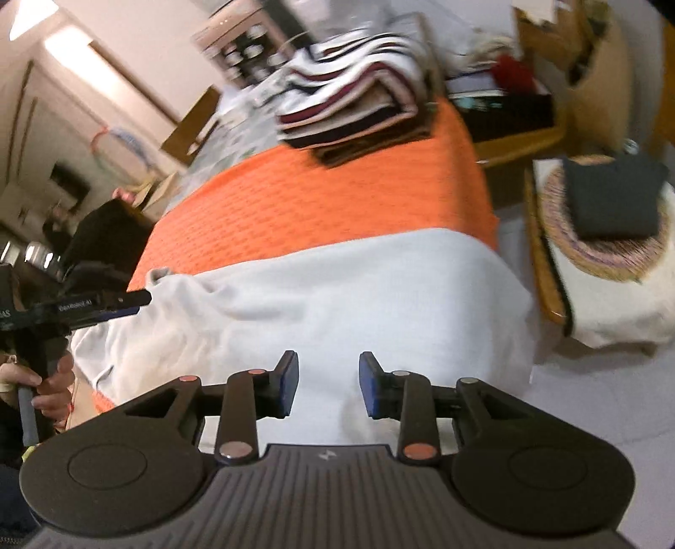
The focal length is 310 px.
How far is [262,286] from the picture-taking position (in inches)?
14.45

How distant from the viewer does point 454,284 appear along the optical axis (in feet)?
0.85

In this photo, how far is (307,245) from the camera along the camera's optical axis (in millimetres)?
410

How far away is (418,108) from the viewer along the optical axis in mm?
357

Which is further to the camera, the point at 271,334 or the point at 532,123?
the point at 532,123

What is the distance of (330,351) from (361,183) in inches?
9.61

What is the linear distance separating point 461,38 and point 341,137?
85.0cm

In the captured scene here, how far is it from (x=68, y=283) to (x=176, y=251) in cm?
59.7

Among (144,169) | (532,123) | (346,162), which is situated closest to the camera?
(346,162)

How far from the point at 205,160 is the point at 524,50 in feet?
3.69

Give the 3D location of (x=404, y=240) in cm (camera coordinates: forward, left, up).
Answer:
(29.1, -6.8, 4.3)

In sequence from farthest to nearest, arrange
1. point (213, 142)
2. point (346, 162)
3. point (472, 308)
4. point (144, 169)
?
point (144, 169) → point (213, 142) → point (346, 162) → point (472, 308)

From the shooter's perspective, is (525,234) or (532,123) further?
(525,234)

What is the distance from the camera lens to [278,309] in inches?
13.37

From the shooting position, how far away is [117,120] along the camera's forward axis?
2.18 m

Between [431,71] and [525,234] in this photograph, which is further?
[525,234]

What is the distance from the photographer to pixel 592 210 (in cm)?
46.3

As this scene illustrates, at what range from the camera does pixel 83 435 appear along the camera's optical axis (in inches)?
1.90

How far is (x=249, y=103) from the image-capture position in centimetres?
84.8

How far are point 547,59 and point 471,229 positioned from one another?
2.834 feet

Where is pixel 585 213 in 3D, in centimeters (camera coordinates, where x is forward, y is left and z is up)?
(47.0, -51.1, 14.7)

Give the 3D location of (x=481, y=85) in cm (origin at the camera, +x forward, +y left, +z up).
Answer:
(72.5, -44.6, 59.9)

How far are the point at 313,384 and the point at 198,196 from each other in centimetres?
61.2
